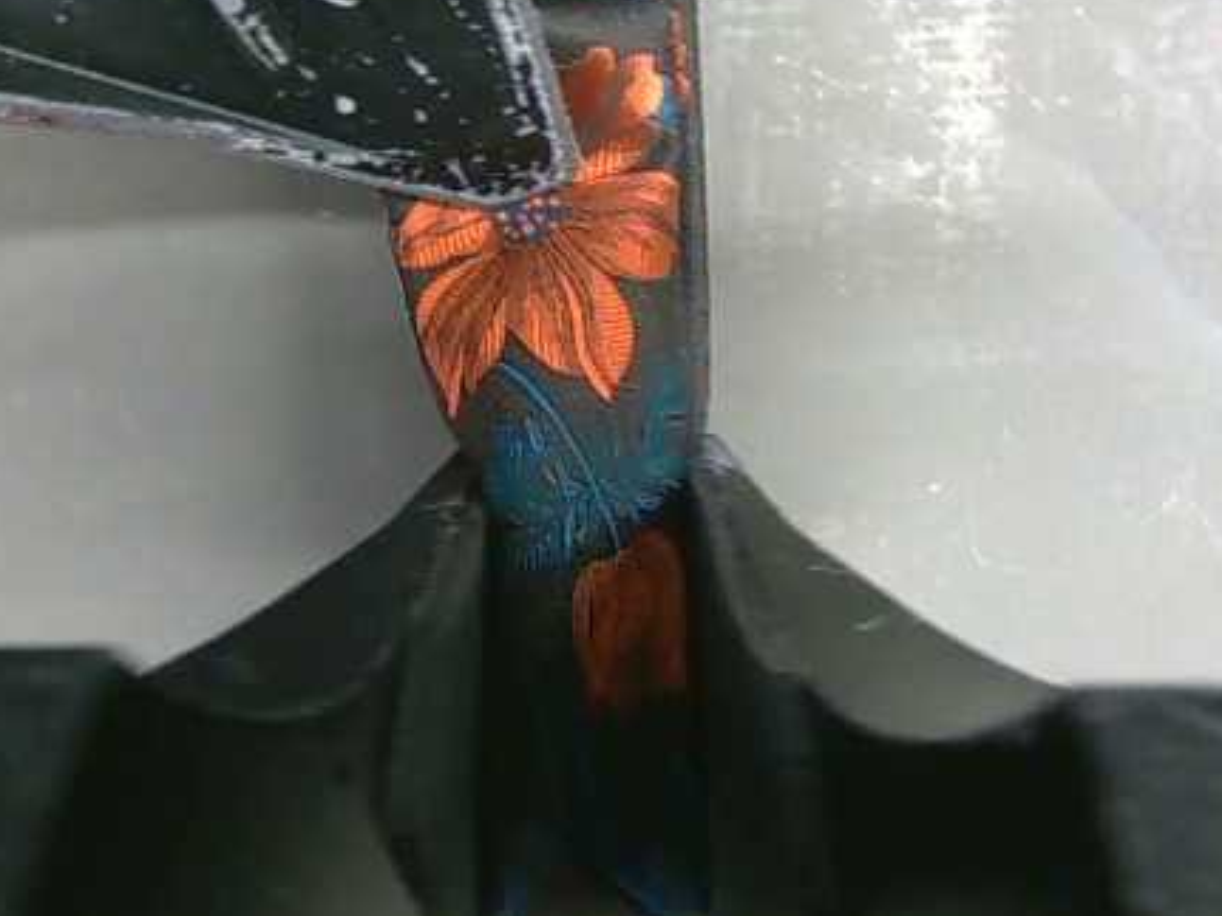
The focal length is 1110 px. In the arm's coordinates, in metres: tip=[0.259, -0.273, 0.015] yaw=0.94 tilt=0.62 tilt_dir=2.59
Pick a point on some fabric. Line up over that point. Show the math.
Fabric: pixel (557, 304)
Where the gripper would land: (594, 464)
Offset right in the image ≈ -0.003 m
Offset up in the image ≈ 0.028 m
Image right, in the arm's axes = (cos(yaw), sin(yaw)) = (cos(0.94), sin(0.94)) = (0.590, 0.808)
Image up, in the arm's axes = (-sin(yaw), cos(yaw)) = (-0.808, 0.590)
Move = offset right × image right + offset up × image up = -0.003 × (0.590, 0.808) + 0.028 × (-0.808, 0.590) = (-0.024, 0.014) m
New position = tip + move = (0.259, -0.273) + (-0.024, 0.014) = (0.235, -0.259) m
Distance to move = √((-0.024)² + 0.014²) = 0.028 m
Already lined up (within 0.02 m)? 0.028 ≥ 0.02, so no
